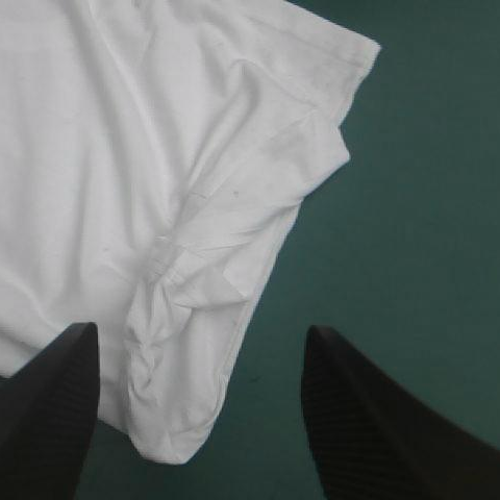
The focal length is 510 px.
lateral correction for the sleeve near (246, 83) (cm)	3 right
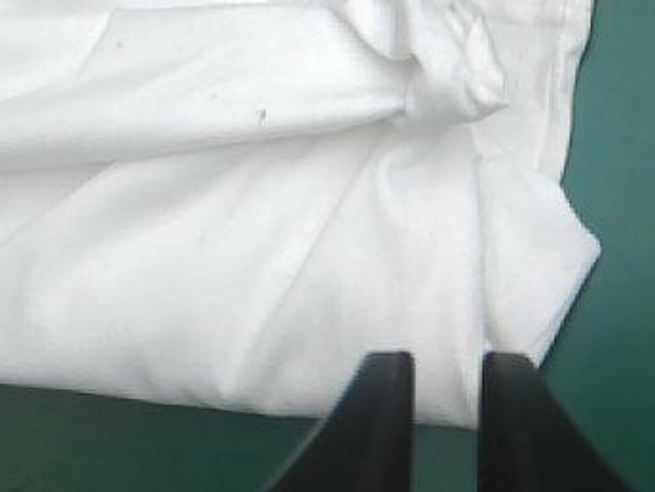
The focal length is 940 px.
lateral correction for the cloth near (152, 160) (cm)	9 left
